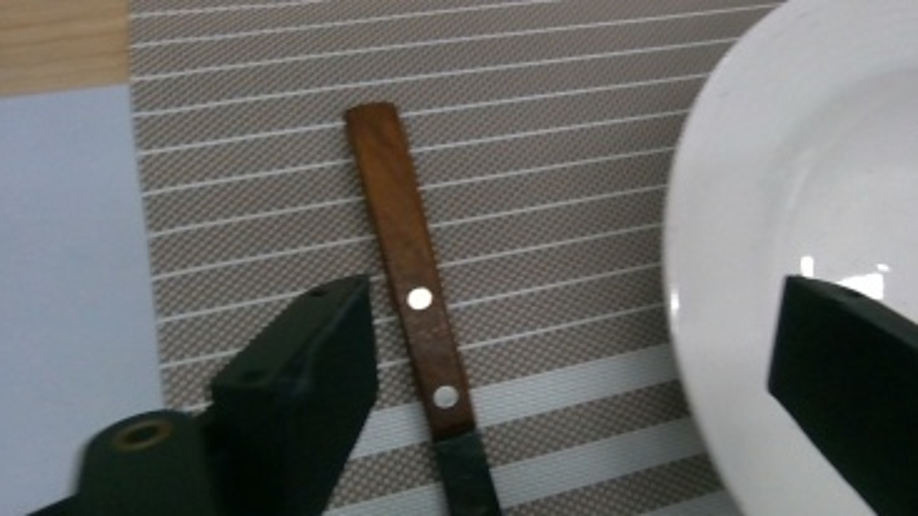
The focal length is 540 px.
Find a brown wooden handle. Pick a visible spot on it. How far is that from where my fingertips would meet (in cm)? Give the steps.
Where the fingertips would meet: at (566, 308), depth ≈ 11.2 cm
Brown wooden handle: at (377, 140), depth ≈ 16.0 cm
Forward = object depth - fingertip depth = 16.0 - 11.2 = 4.8 cm
Right of the fingertips ≈ -5.1 cm
Down from the fingertips ≈ -4.9 cm
Straight-line distance = √(forward² + right² + down²) = √(4.8² + (-5.1)² + (-4.9)²) = 8.5 cm
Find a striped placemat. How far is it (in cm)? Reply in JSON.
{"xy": [542, 88], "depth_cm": 18.4}
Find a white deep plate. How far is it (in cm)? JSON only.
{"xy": [861, 158], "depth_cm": 17.7}
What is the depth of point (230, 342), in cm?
15.1
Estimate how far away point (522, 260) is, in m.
0.17
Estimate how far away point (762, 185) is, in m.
0.15
